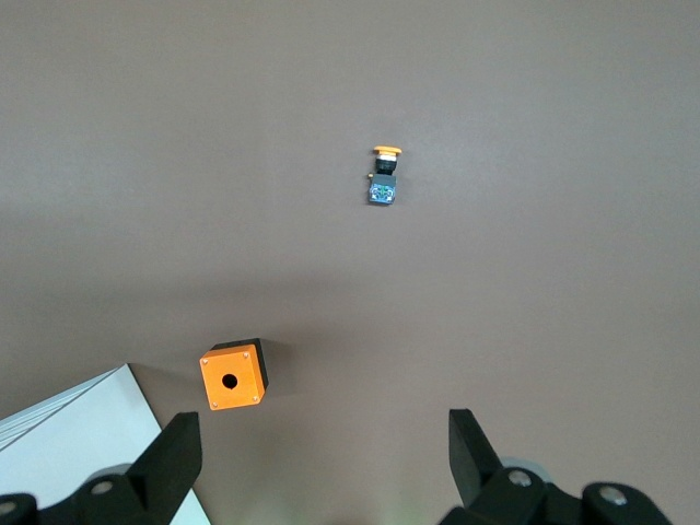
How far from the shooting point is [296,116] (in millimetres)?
599

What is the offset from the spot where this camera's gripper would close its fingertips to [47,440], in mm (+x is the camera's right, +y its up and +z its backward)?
(-320, -131, -291)

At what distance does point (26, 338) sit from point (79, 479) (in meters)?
0.292

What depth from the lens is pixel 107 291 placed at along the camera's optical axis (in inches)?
25.06

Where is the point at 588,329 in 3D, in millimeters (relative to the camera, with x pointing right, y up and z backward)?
(357, -99, -634)

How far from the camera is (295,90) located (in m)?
0.593

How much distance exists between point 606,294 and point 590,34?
369 mm

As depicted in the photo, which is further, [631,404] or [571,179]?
[631,404]

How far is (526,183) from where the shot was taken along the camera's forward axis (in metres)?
0.606

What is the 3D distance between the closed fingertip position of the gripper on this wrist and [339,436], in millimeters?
542

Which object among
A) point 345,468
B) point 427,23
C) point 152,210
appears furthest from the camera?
point 345,468

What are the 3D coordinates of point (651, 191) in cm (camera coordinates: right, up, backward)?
(43.1, 10.4, -60.5)

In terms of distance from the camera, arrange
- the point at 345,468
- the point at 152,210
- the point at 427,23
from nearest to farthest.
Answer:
the point at 427,23, the point at 152,210, the point at 345,468

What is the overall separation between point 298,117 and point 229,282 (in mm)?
261

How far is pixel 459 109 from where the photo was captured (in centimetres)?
59.3

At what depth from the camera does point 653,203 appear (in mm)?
607

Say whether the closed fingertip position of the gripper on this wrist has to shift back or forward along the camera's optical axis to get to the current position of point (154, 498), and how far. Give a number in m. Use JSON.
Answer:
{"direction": "back", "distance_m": 0.047}

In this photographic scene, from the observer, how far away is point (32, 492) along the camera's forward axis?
0.415m

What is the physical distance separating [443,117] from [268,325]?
396mm

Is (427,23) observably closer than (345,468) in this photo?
Yes

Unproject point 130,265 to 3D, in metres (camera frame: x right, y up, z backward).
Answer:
(-0.332, -0.001, -0.631)

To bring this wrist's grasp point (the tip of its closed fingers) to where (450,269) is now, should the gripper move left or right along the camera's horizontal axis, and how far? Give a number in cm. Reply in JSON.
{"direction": "right", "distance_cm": 15.5}

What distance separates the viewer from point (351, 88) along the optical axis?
59.2cm

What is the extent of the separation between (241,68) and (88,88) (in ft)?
0.728

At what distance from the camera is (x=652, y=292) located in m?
0.625

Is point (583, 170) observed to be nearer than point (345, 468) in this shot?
Yes

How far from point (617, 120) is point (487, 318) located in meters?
0.335
